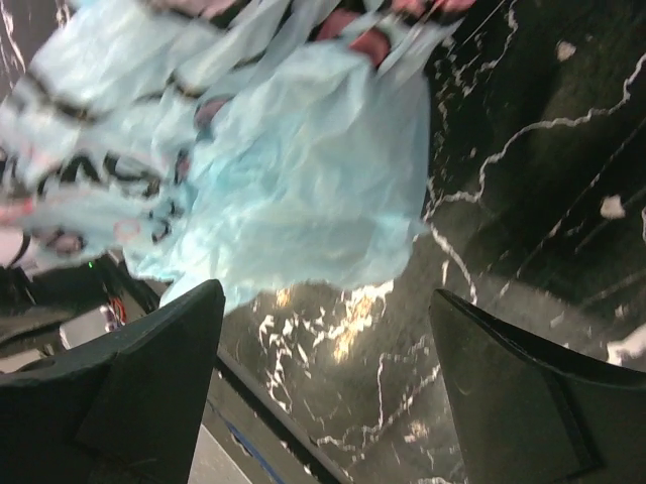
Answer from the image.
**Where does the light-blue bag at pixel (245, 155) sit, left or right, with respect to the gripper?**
Left.

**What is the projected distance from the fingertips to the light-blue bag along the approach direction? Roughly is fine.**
2 cm.

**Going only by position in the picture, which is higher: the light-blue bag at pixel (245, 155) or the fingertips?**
The light-blue bag at pixel (245, 155).

